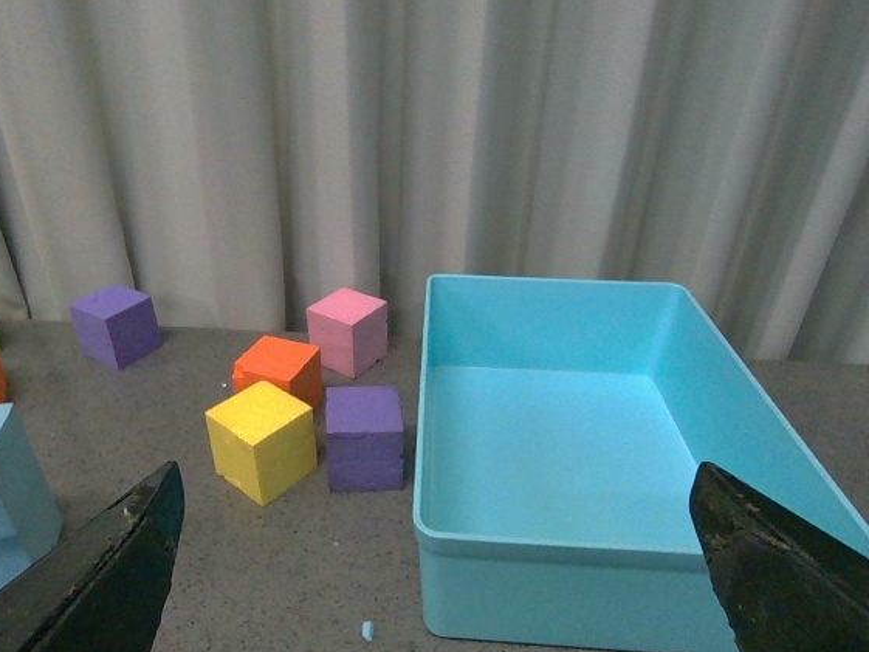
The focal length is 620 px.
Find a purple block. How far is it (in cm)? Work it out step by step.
Location: (113, 318)
Opposite edges: (102, 288), (132, 363)
Span in pixels = sqrt((132 - 102)**2 + (363 - 288)**2) = 81 px
Real span ~ 8.9 cm
Distance from the camera = focal length * real span / span in pixels = 620 * 8.9 / 81 = 68.1 cm
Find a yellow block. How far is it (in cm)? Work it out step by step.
Location: (261, 432)
Opposite edges: (237, 393), (290, 486)
Span in pixels = sqrt((290 - 237)**2 + (486 - 393)**2) = 107 px
Real span ~ 8.4 cm
Distance from the camera = focal length * real span / span in pixels = 620 * 8.4 / 107 = 48.7 cm
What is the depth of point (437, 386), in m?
0.61
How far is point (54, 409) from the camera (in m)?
0.59
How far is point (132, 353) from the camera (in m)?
0.65
